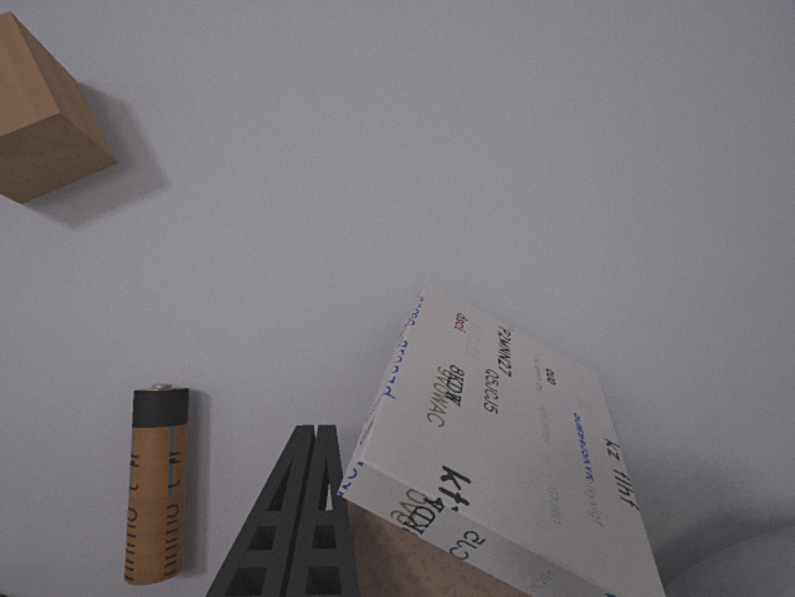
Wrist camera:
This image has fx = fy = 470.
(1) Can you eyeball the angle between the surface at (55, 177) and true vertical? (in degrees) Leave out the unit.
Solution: 0
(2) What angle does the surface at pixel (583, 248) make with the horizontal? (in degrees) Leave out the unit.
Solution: 0
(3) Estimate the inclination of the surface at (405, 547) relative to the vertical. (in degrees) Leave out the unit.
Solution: 90
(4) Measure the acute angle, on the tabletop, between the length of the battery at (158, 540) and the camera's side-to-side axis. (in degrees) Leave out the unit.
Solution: 89
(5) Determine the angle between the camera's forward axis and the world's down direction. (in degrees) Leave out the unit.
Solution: 10
